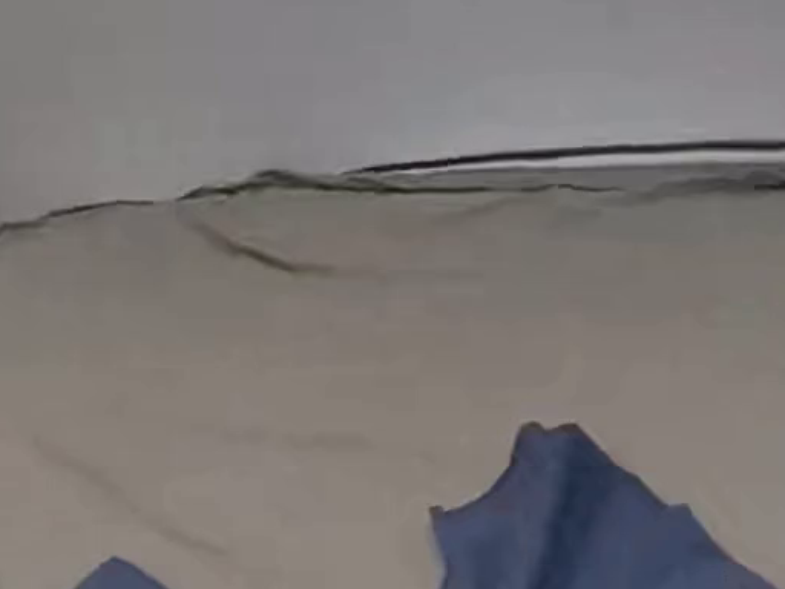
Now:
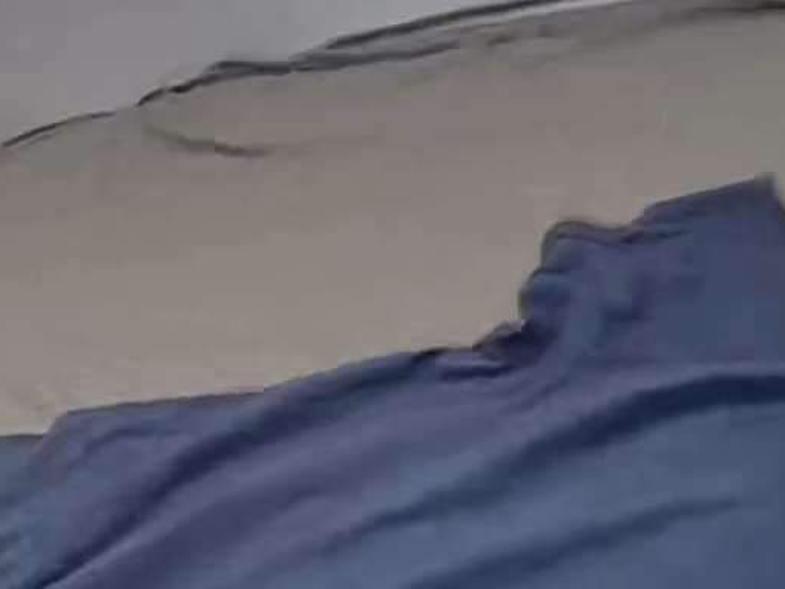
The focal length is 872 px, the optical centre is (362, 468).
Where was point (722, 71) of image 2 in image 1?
[723, 246]
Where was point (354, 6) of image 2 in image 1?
[396, 138]
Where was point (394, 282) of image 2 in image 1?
[411, 411]
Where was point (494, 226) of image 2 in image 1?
[503, 371]
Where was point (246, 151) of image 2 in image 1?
[283, 265]
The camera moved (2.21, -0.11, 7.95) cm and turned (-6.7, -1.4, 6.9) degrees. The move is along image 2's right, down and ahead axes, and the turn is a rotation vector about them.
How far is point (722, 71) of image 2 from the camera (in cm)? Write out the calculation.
Same point in image 1: (723, 246)
Lens distortion: too large to triangulate
Depth ≈ 73.4 cm
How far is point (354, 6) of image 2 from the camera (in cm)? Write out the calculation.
Same point in image 1: (396, 138)
Lens distortion: too large to triangulate
Depth ≈ 114.9 cm
